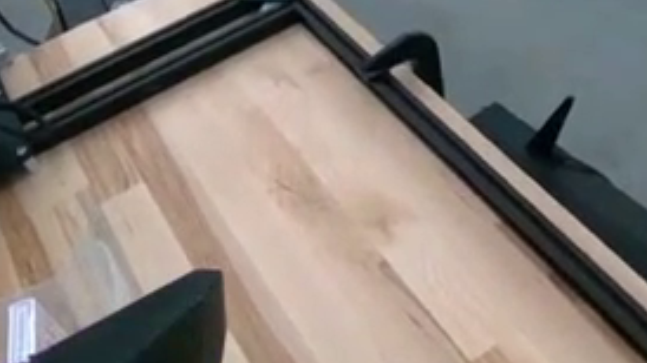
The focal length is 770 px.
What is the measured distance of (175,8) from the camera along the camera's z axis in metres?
0.88

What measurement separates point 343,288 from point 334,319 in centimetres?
2.8

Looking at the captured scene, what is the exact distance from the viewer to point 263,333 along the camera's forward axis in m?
0.59

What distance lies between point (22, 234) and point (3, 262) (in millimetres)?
32

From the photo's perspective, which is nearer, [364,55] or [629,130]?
[364,55]

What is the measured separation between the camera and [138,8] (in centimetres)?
89.6

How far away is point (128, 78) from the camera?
0.81 metres

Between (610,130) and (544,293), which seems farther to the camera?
(610,130)

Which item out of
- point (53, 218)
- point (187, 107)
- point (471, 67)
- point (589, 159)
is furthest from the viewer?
point (471, 67)

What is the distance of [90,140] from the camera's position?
0.78 meters

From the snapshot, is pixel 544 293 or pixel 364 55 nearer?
pixel 544 293

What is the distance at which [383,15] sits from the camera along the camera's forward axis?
222.0cm

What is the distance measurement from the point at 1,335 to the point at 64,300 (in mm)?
54

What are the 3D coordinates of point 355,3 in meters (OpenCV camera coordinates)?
(0.098, -0.528, 2.279)

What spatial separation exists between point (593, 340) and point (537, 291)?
55 mm

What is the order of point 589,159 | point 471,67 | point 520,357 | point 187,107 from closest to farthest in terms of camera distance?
point 520,357, point 187,107, point 589,159, point 471,67

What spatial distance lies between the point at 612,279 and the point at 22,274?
485mm

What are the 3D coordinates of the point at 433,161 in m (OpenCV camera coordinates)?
(0.097, -0.018, 0.670)

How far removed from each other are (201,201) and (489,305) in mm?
274

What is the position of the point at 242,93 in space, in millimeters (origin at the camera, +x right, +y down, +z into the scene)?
(-80, -89, 780)

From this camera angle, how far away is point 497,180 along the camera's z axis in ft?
2.07

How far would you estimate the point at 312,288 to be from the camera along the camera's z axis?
61.0cm

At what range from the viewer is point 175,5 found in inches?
34.76
